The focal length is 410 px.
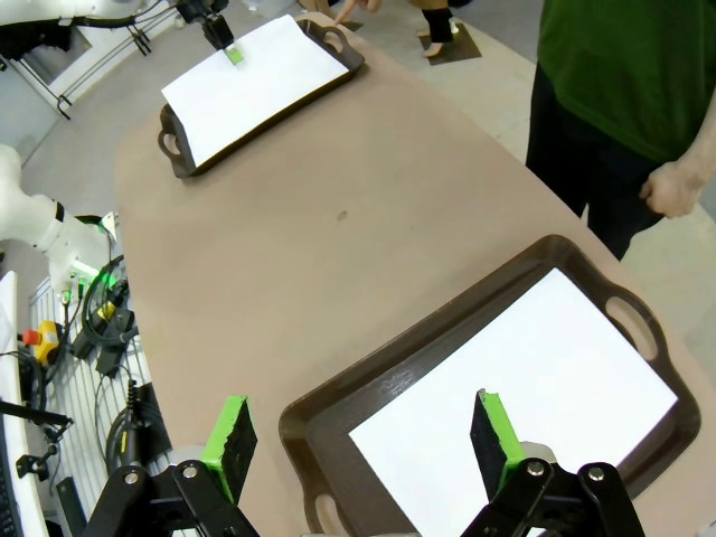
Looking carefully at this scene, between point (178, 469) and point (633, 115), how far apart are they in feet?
2.108

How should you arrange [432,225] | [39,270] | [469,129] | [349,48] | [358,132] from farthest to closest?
[39,270], [349,48], [358,132], [469,129], [432,225]

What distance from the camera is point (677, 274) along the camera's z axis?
1172 millimetres

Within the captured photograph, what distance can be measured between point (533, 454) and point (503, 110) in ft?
6.181

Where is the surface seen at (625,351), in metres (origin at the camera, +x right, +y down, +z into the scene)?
(0.285, 0.074, 0.364)

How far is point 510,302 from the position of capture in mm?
425

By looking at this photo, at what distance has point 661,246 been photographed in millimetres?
1230

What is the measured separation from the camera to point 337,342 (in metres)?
0.470

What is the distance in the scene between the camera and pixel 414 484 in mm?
376

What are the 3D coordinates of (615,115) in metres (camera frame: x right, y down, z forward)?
(0.384, -0.250, 0.484)

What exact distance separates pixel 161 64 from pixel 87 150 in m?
1.028

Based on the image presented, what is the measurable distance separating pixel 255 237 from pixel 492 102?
158.7cm

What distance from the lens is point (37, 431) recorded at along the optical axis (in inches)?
27.97

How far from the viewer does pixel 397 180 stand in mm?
540

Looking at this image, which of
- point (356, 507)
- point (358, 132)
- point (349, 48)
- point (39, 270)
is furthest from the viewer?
point (39, 270)

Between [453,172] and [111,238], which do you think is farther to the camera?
[111,238]

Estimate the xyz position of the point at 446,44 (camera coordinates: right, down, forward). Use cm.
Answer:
(49.1, -134.3, 196.8)

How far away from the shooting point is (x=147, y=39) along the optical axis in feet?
10.990

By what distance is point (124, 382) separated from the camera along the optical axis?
2.295 feet

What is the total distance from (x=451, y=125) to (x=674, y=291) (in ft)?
3.939

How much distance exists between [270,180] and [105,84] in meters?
4.178

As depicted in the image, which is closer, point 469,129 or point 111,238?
point 469,129

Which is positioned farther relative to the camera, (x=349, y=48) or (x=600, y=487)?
(x=349, y=48)
